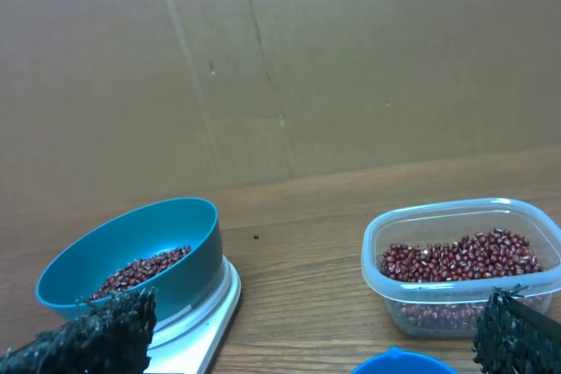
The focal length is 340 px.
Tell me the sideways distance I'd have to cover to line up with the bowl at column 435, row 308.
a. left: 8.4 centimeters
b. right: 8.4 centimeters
b.
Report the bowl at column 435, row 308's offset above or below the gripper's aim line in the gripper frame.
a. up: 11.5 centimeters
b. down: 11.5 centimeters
b.
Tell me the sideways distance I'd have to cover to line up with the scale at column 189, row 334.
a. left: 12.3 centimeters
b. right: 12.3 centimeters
a.
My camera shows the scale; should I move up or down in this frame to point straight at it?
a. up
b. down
b.
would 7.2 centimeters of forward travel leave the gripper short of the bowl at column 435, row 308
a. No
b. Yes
b.
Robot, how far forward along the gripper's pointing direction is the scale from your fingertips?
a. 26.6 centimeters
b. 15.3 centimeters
b.
